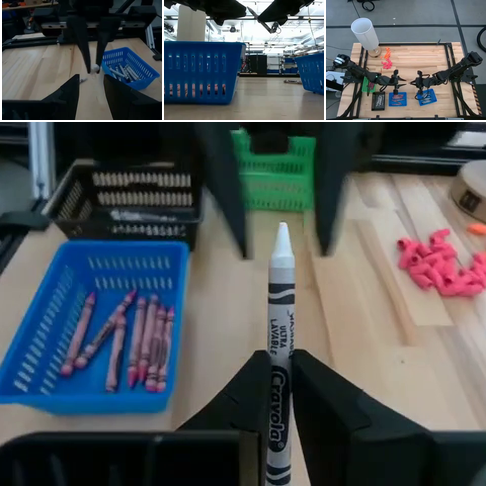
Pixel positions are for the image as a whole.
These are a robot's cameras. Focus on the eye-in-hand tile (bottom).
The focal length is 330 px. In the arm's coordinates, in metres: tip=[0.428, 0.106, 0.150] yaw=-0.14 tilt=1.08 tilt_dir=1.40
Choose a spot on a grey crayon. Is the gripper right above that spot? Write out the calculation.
Grey crayon: pixel (280, 340)
Where the gripper would land: (285, 361)
Offset right in the picture: about -0.003 m
Offset up in the picture: about 0.002 m
Picture right, in the arm's axes = (cos(yaw), sin(yaw)) = (cos(-0.14), sin(-0.14)) = (0.990, -0.140)
Picture up, in the arm's axes = (-sin(yaw), cos(yaw)) = (0.140, 0.990)
Move = offset right * picture right + offset up * picture up = -0.003 * (0.990, -0.140) + 0.002 * (0.140, 0.990) = (-0.003, 0.002) m
Target = tip + move = (0.428, 0.106) + (-0.003, 0.002) = (0.425, 0.108) m
Length of the move = sqrt((-0.003)^2 + 0.002^2) = 0.004 m
Lined up (within 0.02 m)? 0.004 < 0.02, so yes
